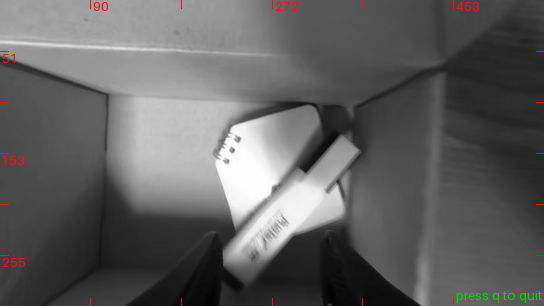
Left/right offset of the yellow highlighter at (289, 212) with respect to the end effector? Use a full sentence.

Taken left-right from the claw, the yellow highlighter at (289, 212) is located 0.5 inches to the right.

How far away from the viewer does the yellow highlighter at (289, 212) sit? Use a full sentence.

The photo places the yellow highlighter at (289, 212) at a depth of 6.6 inches.

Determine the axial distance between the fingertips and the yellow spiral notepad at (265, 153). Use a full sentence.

Along the gripper's pointing direction, the yellow spiral notepad at (265, 153) lies ahead of the fingertips by 3.7 inches.

